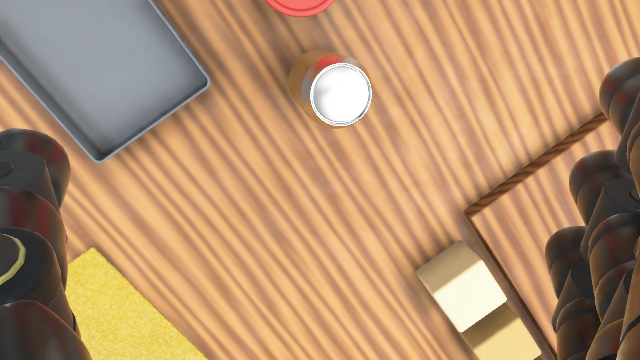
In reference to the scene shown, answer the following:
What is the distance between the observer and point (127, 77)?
1.601 feet

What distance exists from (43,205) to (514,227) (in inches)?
22.19

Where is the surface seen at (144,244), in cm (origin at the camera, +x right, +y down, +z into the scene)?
(-19.4, 7.1, 54.5)

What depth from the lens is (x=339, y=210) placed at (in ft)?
1.885

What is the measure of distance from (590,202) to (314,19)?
41.0cm

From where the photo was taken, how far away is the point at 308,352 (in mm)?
625

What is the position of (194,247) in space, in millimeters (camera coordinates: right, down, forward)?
(-142, 76, 556)

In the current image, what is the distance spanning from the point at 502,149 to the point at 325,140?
216 millimetres

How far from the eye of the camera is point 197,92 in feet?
1.570

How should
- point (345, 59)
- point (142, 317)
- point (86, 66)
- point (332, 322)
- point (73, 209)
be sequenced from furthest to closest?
point (332, 322) → point (142, 317) → point (73, 209) → point (86, 66) → point (345, 59)

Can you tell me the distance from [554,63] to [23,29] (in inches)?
21.94

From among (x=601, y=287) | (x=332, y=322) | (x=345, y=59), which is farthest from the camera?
(x=332, y=322)

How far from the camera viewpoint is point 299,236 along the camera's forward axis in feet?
1.888

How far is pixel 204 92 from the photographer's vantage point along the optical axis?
1.667ft

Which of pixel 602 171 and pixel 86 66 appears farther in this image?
pixel 86 66

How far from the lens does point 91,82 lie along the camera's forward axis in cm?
48.3

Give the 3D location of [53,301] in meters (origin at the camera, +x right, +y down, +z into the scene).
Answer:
(-0.054, 0.024, 0.099)

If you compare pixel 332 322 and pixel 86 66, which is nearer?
pixel 86 66

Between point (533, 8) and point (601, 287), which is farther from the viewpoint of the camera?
point (533, 8)

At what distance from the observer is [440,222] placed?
603 millimetres

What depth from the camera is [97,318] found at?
556 mm

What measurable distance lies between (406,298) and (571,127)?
291 mm

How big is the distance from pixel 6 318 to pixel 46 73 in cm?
46.0
